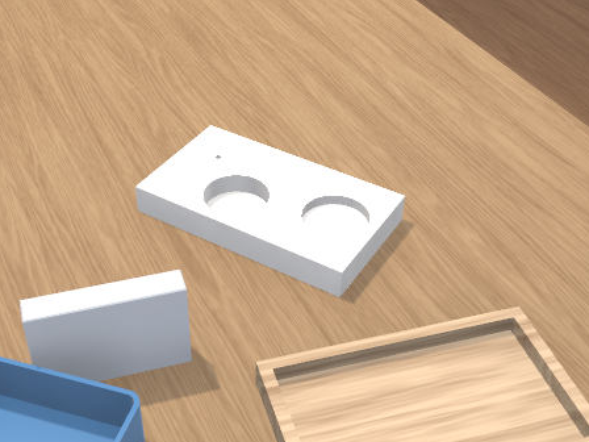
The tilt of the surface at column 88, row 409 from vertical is 0°.
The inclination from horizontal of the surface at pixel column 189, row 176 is 0°.
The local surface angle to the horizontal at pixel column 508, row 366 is 0°.
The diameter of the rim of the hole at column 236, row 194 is 0.05 meters.
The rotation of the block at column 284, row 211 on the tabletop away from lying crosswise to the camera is 31°.
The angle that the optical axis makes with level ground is 39°.
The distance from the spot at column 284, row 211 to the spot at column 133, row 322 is 0.17 meters.
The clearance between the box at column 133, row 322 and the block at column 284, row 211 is 0.09 meters.
